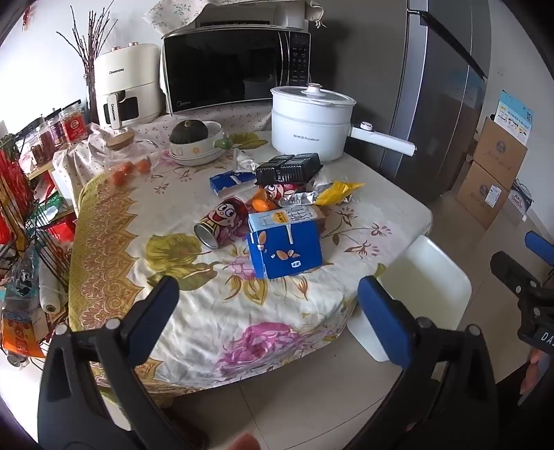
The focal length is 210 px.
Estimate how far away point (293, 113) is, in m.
0.47
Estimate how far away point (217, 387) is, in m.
0.39
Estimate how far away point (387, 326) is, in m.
0.07
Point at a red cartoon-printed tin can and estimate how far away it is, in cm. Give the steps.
Position in the image: (229, 214)
Edge pixels: (201, 242), (242, 201)
Apparent span = √((242 − 201)² + (242 − 201)²) = 58 px
Physical span ≈ 9.5 cm
Distance = focal length × physical span / apparent span = 210 × 9.5 / 58 = 34.4 cm
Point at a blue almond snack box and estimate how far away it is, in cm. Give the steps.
Position in the image: (283, 239)
Edge pixels: (249, 248), (319, 235)
Apparent span = √((319 − 249)² + (248 − 235)²) = 71 px
Physical span ≈ 10.3 cm
Distance = focal length × physical span / apparent span = 210 × 10.3 / 71 = 30.5 cm
